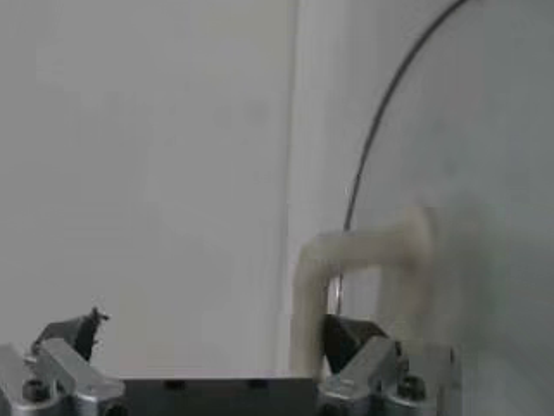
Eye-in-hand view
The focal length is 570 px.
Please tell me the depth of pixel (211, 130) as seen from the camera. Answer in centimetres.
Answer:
52.3
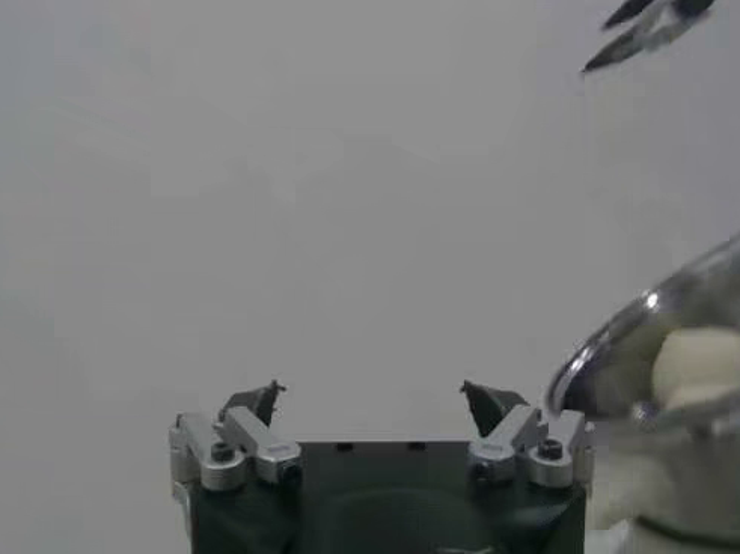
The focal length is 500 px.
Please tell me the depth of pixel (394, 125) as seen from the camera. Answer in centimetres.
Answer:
66.6
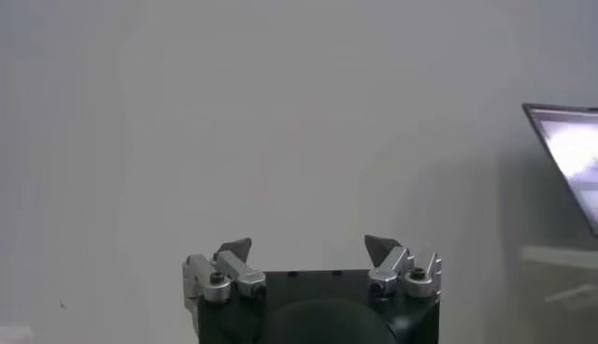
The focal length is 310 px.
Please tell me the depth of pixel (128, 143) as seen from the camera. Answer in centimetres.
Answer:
52.5
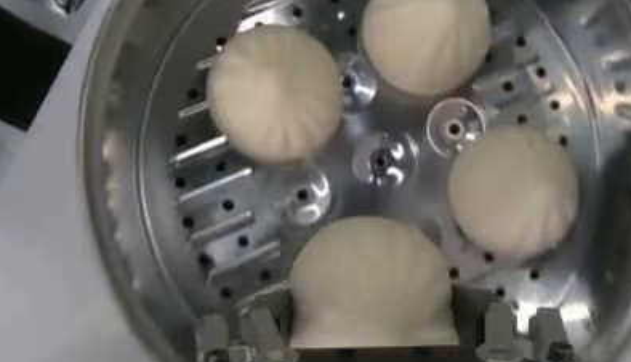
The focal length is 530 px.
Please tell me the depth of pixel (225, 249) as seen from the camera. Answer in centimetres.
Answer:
31.4
